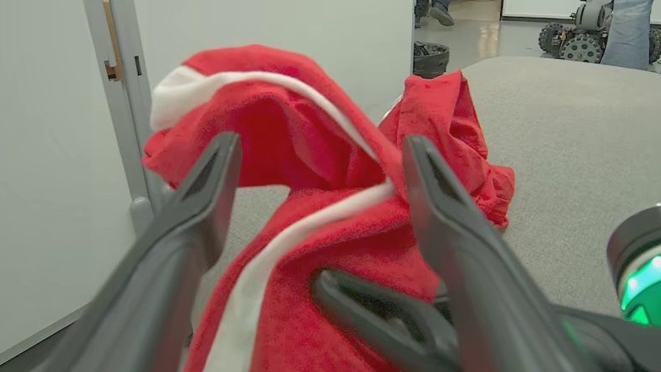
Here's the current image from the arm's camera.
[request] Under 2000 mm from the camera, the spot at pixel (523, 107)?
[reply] yes
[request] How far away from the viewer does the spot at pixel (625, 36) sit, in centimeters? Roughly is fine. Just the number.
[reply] 145
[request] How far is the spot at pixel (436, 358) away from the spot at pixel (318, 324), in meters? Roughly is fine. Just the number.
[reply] 0.03
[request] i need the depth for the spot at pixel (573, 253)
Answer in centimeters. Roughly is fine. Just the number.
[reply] 43
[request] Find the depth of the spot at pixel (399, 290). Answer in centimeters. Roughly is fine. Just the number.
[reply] 10
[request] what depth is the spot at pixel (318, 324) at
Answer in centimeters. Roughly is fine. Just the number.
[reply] 10
